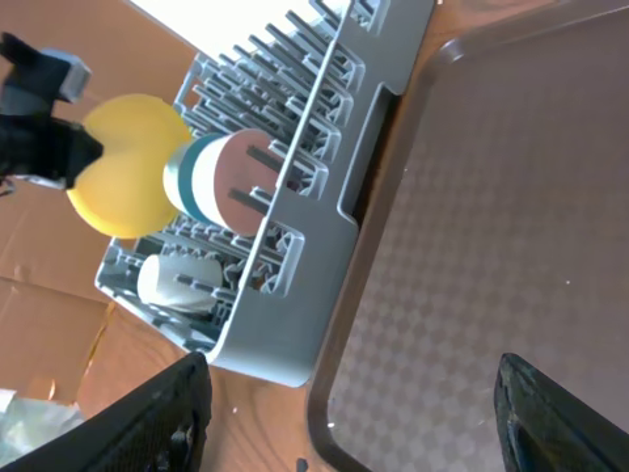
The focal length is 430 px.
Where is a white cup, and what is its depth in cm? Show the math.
Location: (163, 293)
Edge pixels: (176, 308), (183, 256)
Span in pixels = √((183 − 176)² + (308 − 256)²) = 52 px
True span ≈ 6.4 cm
Depth = focal length × true span ÷ span in pixels = 430 × 6.4 ÷ 52 = 52.9 cm
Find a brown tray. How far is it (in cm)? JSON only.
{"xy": [565, 244], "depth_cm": 27.8}
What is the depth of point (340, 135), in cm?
41.7
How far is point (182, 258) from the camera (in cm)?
53.3
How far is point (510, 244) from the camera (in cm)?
30.6
